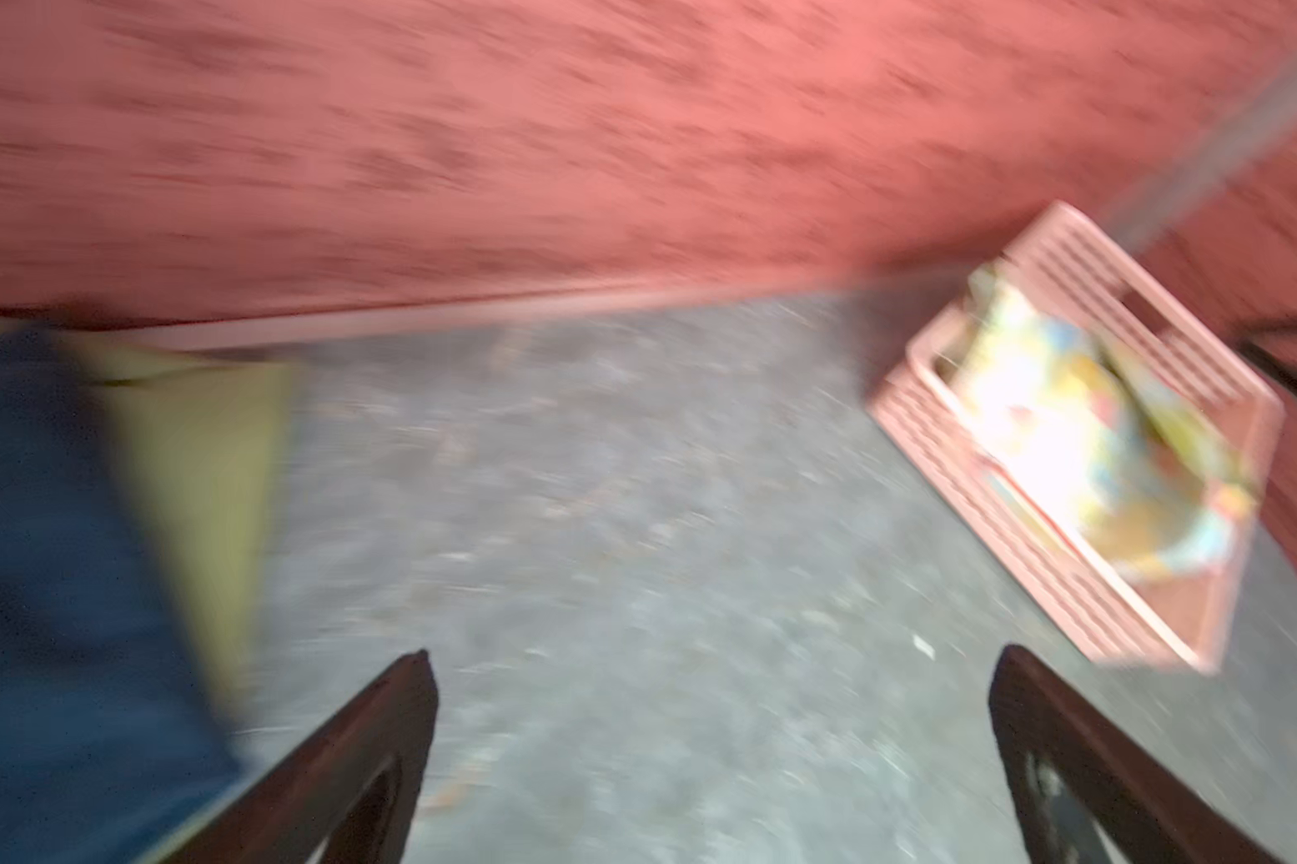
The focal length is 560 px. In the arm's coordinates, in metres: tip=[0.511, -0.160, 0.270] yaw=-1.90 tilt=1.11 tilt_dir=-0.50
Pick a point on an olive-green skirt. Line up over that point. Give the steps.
Olive-green skirt: at (203, 470)
Spot straight below the gripper: (558, 745)
Gap right in the picture ≈ -0.194 m
Gap up in the picture ≈ 0.106 m
Picture right, in the arm's axes = (cos(yaw), sin(yaw)) = (cos(-1.90), sin(-1.90)) = (-0.323, -0.946)
Picture up, in the arm's axes = (-sin(yaw), cos(yaw)) = (0.946, -0.323)
Move = gap right × picture right + gap up × picture up = -0.194 × (-0.323, -0.946) + 0.106 × (0.946, -0.323) = (0.163, 0.149) m
New position = tip + move = (0.511, -0.160) + (0.163, 0.149) = (0.674, -0.011) m
Distance to move = √(0.163² + 0.149²) = 0.221 m
Lined up before the move (within 0.02 m)? 0.221 ≥ 0.02, so no
